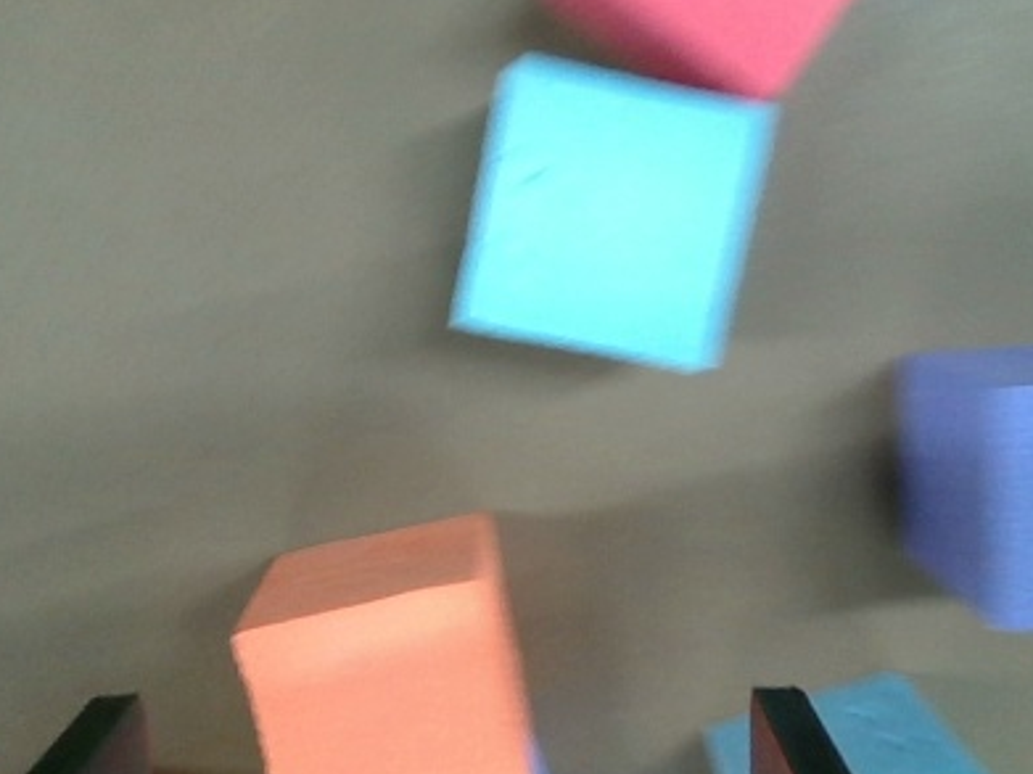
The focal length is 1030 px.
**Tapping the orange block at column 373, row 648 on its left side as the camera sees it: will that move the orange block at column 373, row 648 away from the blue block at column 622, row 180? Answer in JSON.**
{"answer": "no"}

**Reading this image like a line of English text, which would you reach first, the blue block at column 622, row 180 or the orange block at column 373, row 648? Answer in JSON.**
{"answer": "the orange block"}

